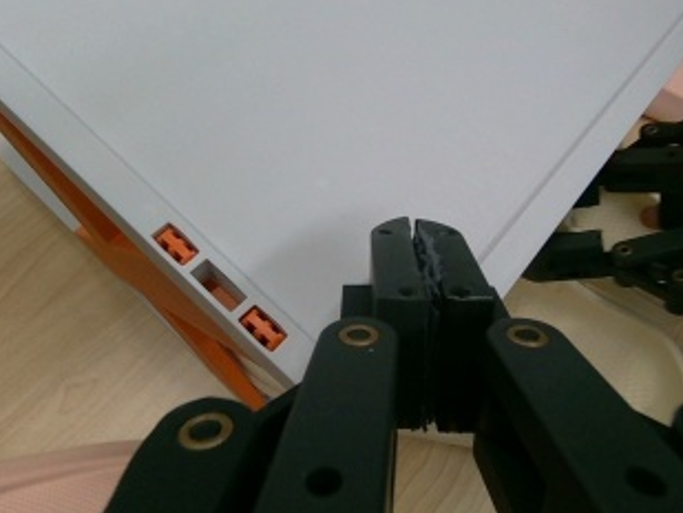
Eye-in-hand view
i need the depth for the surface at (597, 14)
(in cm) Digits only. 16.0
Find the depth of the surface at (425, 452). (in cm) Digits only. 25.9
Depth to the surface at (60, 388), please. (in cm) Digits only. 24.7
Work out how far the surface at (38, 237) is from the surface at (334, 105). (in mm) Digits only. 228
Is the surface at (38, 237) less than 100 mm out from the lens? No
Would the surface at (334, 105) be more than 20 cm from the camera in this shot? No
